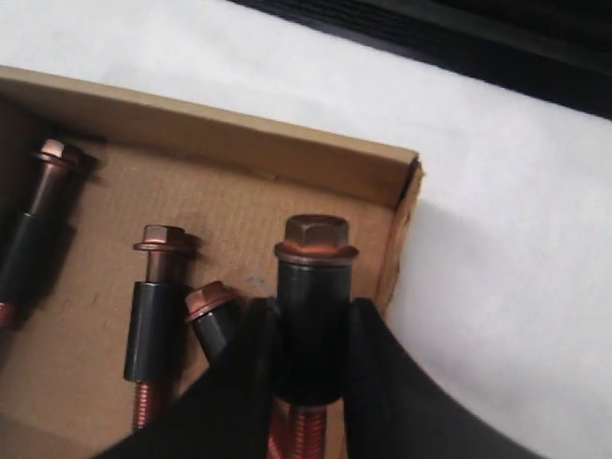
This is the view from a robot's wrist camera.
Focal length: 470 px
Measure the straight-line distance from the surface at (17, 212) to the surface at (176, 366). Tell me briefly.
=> roughly 81 mm
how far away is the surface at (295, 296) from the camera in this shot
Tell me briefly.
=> About 107 mm from the camera.
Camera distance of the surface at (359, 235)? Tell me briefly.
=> Maybe 170 mm.
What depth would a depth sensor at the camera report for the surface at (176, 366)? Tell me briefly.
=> 170 mm or so.
